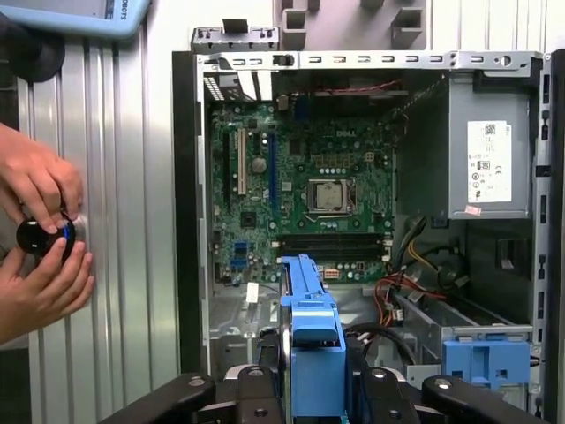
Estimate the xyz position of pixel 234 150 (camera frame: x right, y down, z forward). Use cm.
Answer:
(-6.4, -8.7, 46.6)

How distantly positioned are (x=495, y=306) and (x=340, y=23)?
0.415 meters

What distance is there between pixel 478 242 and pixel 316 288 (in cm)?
35.0

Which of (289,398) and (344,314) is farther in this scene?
(344,314)

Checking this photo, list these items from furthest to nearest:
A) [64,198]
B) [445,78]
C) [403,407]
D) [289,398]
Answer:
[64,198], [445,78], [289,398], [403,407]

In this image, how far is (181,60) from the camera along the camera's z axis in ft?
1.018

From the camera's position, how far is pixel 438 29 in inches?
19.02

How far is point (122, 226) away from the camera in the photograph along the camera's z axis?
0.489m

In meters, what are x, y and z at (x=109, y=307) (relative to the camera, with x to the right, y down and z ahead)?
(-0.247, 0.131, 0.496)

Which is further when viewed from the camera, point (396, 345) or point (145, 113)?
point (145, 113)

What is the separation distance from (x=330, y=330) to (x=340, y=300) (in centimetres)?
36.5

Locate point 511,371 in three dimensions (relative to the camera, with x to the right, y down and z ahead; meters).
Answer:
(0.220, 0.149, 0.331)

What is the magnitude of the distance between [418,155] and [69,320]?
0.521 meters

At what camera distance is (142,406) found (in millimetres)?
95

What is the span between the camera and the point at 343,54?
1.025 feet

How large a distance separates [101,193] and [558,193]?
1.762ft

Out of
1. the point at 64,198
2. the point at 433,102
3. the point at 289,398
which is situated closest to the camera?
the point at 289,398

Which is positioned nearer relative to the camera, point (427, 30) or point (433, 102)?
point (433, 102)

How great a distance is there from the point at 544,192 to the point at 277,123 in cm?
30.7

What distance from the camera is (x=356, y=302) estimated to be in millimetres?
491

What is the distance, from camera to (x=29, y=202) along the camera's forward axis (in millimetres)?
424

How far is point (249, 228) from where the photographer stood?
18.56 inches

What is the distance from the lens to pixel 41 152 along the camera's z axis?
0.456 metres
